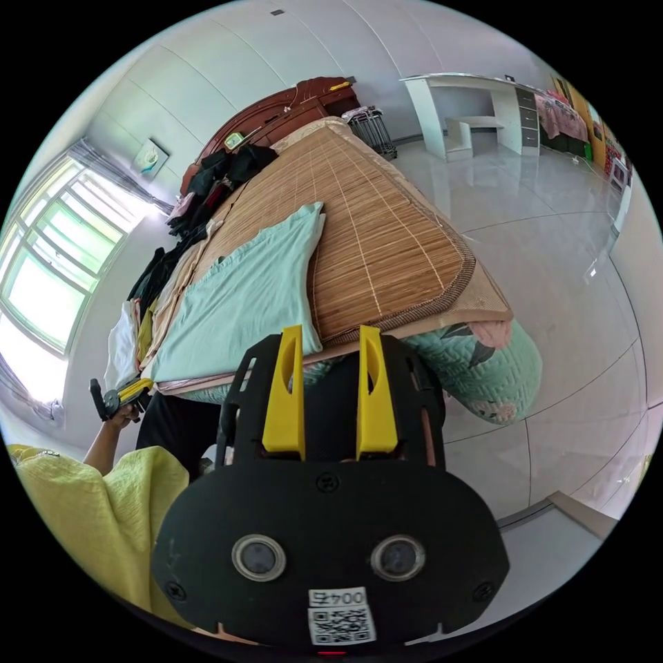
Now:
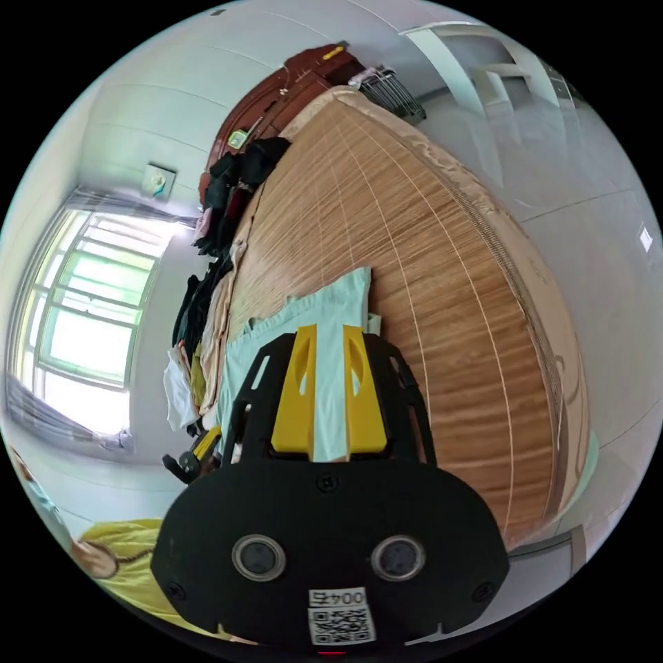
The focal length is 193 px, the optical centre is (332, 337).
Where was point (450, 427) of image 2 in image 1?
[369, 240]
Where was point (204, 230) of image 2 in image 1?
[182, 210]
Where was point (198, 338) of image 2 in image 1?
[156, 293]
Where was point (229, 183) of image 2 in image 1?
[216, 176]
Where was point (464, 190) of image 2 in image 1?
[387, 172]
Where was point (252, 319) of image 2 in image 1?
[222, 259]
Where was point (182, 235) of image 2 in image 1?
[154, 218]
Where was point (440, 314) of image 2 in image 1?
[363, 211]
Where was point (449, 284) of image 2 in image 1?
[369, 202]
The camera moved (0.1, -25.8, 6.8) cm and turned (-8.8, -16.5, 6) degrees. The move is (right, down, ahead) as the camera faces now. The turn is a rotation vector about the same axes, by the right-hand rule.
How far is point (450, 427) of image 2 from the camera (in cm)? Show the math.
In image 1: (369, 240)
Lens distortion: too large to triangulate
Depth ≈ 13.7 cm
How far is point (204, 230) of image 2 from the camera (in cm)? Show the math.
In image 1: (182, 210)
Lens distortion: too large to triangulate
Depth ≈ 116.4 cm
